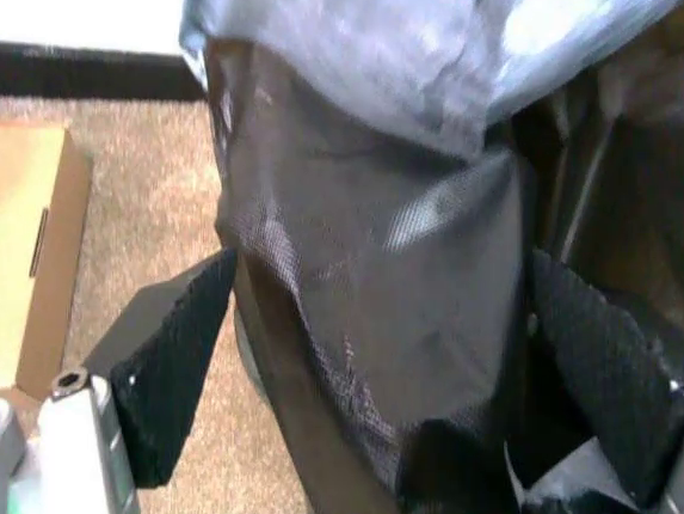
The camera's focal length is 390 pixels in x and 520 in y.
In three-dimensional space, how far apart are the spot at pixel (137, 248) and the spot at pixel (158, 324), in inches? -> I'd say 14.1 inches.
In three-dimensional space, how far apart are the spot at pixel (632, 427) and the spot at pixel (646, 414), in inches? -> I'd say 0.2 inches.
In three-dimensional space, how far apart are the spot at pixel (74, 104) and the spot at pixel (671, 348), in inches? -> I'd say 21.3 inches.
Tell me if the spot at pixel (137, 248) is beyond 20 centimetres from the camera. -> yes
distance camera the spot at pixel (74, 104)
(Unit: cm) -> The spot at pixel (74, 104) sits about 44.3 centimetres away.
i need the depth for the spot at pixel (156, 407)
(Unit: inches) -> It's about 3.3 inches away.
